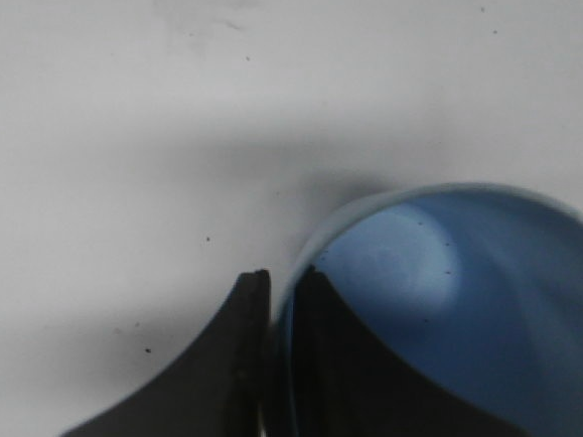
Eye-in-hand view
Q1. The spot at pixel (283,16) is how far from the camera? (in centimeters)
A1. 17.0

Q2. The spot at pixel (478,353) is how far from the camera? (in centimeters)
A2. 16.2

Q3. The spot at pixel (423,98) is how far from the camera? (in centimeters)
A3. 17.7

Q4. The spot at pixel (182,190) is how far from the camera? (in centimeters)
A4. 16.9

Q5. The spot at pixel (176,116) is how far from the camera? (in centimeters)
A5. 16.8

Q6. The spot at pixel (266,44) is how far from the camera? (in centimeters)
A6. 17.0

